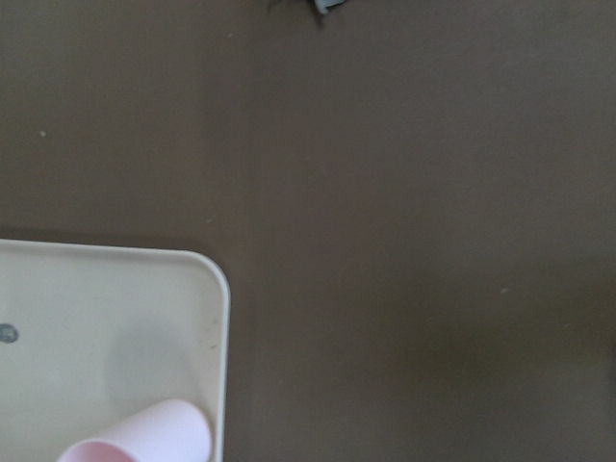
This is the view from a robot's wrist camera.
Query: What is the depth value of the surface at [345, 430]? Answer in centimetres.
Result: 30.6 cm
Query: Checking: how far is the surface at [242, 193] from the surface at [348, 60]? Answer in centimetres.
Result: 11.6 cm
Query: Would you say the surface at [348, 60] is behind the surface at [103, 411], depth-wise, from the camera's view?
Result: nope
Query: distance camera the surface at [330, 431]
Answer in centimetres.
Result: 30.9 cm
